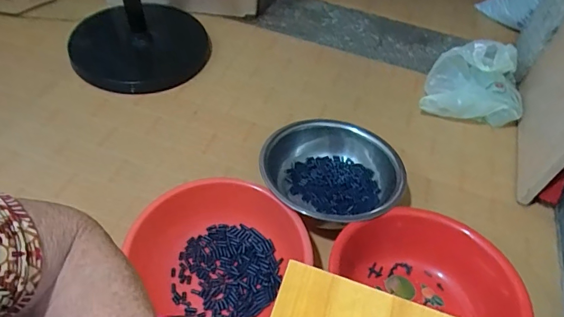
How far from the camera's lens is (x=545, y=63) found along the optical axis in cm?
126.2

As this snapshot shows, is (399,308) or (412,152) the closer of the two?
(399,308)

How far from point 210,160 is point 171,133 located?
0.142 meters

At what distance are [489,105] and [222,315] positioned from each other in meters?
0.917

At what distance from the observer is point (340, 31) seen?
1.464 metres

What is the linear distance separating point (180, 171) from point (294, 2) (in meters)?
0.830

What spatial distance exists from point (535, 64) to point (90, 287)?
1427 mm

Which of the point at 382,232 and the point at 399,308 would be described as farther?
the point at 382,232

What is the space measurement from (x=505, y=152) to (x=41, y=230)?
3.909 ft

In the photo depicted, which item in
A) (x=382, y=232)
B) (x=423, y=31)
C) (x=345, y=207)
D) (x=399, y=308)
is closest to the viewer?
(x=399, y=308)

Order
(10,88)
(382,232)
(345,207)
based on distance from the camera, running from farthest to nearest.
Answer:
(10,88) > (345,207) > (382,232)

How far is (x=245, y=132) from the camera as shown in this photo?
113.4cm

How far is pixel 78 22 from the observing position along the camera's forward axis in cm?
126.9

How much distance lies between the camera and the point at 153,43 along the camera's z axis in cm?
120.6

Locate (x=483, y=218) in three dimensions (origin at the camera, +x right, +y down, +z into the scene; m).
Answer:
(0.513, 0.154, 1.056)

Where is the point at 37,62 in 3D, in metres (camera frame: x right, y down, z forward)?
(-0.723, -0.283, 1.228)

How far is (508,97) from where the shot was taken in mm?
1165

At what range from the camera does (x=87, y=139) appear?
3.451ft

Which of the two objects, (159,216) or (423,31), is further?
(423,31)

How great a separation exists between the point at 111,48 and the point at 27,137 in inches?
13.72

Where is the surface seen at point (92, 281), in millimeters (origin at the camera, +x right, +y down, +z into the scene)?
(-125, 81, 273)

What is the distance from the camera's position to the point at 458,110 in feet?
3.920

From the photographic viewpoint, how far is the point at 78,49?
123.8cm
